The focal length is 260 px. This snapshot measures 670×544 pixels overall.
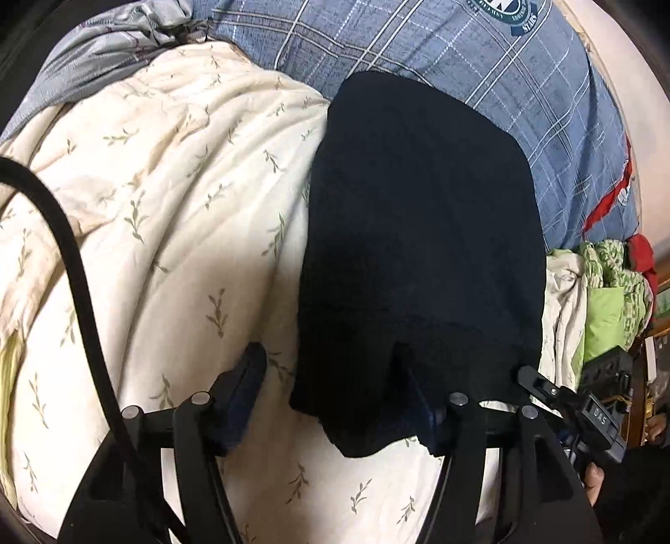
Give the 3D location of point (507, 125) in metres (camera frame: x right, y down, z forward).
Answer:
(0.270, -0.237, 0.271)

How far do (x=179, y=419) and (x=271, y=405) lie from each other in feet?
0.22

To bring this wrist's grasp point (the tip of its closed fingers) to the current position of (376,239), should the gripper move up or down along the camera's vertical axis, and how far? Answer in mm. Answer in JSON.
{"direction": "up", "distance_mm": 57}

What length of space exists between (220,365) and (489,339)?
0.16 metres

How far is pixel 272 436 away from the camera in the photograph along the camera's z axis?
115mm

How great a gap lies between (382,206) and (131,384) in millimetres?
161

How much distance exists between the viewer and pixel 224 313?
0.12 metres

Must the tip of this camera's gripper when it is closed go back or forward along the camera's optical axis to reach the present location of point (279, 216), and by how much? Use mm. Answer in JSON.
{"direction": "forward", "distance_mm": 26}

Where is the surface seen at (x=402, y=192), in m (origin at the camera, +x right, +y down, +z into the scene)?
(0.044, -0.055, 0.148)

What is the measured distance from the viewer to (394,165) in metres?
0.15

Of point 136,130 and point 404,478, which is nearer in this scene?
point 136,130

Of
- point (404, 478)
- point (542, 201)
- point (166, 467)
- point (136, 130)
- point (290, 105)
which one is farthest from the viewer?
point (542, 201)

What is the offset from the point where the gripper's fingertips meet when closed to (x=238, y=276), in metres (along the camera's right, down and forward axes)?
(-0.048, -0.038, 0.001)

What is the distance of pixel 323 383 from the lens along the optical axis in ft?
0.40

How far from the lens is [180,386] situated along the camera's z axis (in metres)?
0.10

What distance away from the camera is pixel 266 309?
0.446 ft

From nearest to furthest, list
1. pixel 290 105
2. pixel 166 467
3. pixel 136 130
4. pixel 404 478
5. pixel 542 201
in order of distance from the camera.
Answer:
pixel 166 467, pixel 136 130, pixel 404 478, pixel 290 105, pixel 542 201

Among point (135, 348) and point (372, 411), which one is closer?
point (135, 348)

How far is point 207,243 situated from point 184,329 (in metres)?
0.05

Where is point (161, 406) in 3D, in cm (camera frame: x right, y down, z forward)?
(-7.8, 5.8, 9.2)

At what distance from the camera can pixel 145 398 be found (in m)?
0.09

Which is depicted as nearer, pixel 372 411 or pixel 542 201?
pixel 372 411

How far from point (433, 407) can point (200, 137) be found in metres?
0.19

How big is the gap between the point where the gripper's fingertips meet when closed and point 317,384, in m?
0.02

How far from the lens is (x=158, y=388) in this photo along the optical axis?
0.09m

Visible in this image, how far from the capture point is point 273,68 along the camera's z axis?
0.788ft

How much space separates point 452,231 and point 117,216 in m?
0.20
